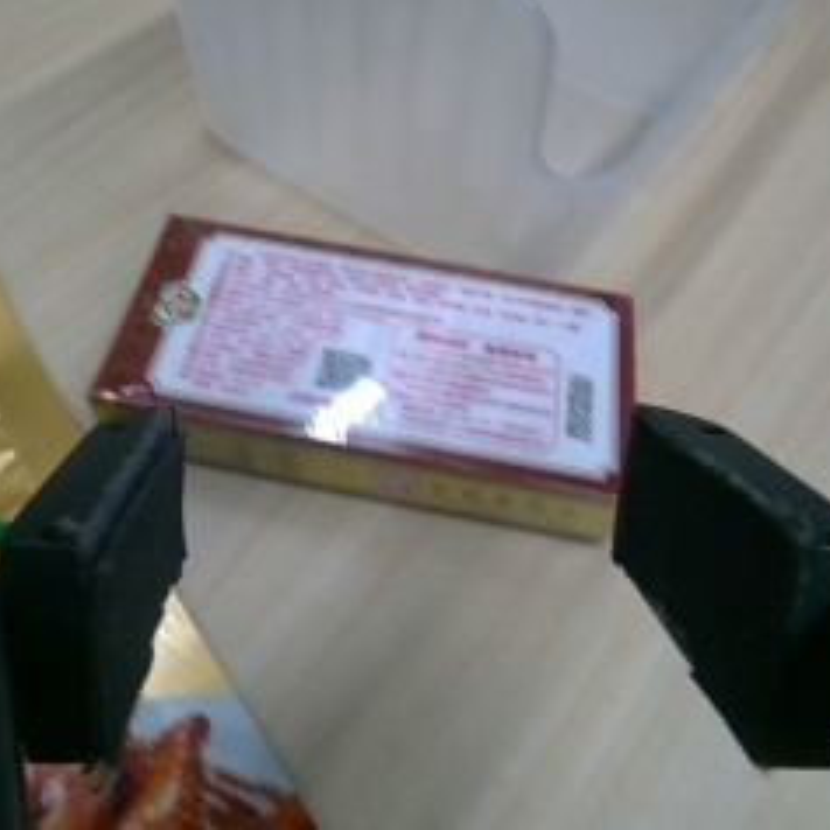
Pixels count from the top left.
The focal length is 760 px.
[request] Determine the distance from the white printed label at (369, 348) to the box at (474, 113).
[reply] Around 0.056 m.
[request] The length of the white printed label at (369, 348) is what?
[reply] Around 0.103 m.
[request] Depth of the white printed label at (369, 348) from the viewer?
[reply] Around 0.177 m.
